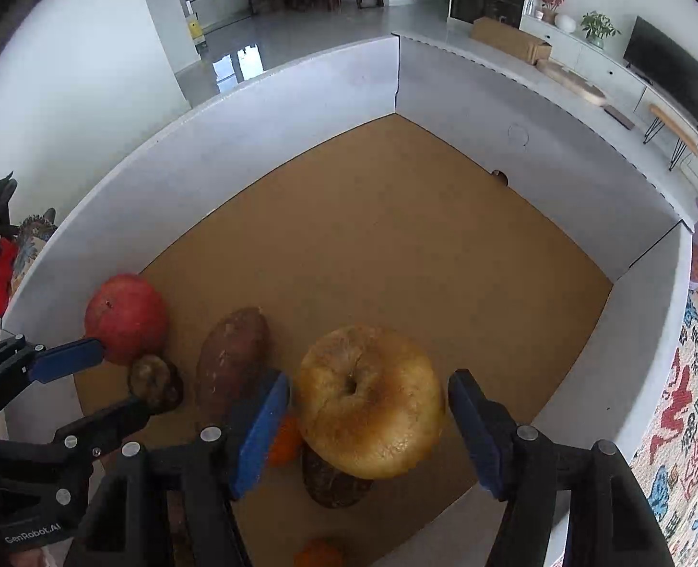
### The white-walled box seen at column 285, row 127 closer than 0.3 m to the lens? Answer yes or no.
Yes.

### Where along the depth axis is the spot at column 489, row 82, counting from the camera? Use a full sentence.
From the viewpoint of this photo, the spot at column 489, row 82 is 0.175 m away.

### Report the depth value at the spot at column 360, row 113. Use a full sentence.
The camera sees the spot at column 360, row 113 at a depth of 0.264 m.

